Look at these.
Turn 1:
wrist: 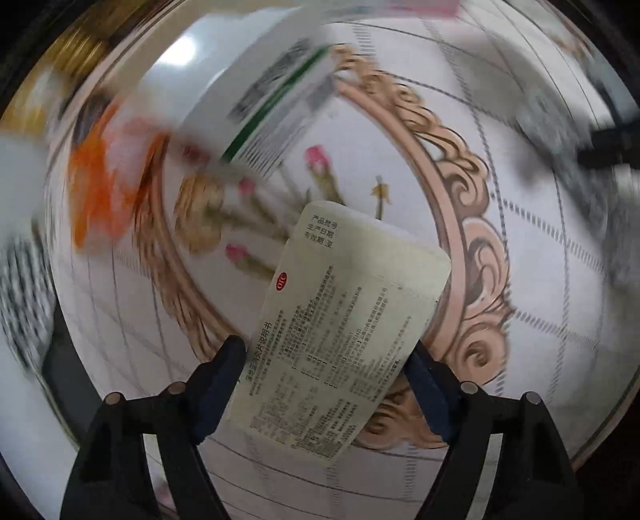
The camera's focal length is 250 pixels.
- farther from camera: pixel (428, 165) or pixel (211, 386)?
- Pixel (428, 165)
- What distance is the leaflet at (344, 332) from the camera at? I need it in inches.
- 4.2 inches
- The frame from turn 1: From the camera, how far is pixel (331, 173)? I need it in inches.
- 5.0 inches
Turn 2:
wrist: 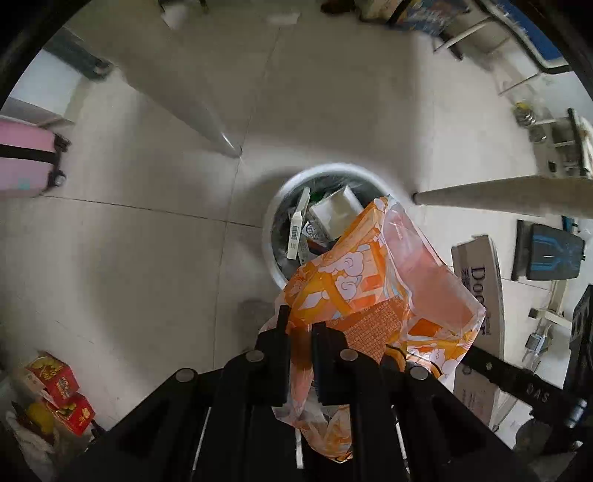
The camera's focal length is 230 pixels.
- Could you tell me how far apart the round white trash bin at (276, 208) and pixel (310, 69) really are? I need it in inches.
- 21.6 inches
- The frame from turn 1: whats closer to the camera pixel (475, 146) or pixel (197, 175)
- Pixel (475, 146)
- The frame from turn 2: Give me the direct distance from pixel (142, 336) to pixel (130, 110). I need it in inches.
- 32.6 inches
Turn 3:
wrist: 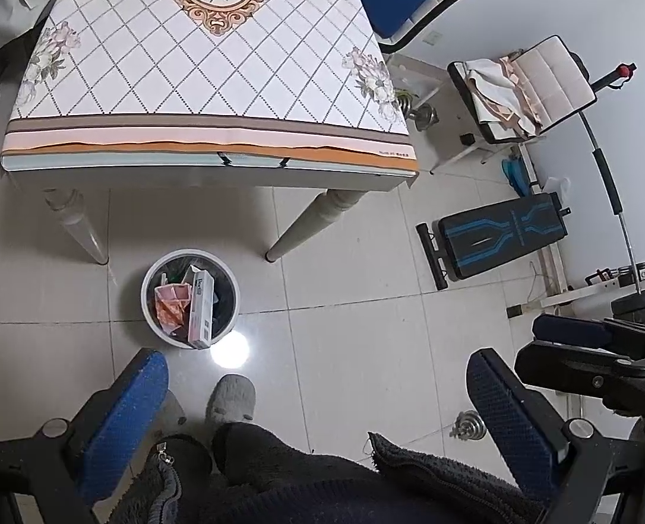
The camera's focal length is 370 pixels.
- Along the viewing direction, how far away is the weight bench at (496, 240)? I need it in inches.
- 62.5 inches
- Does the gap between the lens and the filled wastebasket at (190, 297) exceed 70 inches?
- No
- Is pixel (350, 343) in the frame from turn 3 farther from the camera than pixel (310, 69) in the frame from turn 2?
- Yes
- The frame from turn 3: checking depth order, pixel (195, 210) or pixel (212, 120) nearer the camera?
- Pixel (212, 120)
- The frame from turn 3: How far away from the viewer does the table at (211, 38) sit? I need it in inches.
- 20.7 inches
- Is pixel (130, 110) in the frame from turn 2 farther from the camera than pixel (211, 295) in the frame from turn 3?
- No
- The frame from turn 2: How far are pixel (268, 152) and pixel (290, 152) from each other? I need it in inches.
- 2.5 inches
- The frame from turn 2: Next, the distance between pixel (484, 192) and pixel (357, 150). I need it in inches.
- 15.5 inches
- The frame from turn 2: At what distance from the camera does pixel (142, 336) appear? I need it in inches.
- 25.8 inches
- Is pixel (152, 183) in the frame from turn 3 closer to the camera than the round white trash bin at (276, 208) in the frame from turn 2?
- No
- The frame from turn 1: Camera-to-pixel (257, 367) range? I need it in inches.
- 4.5 inches
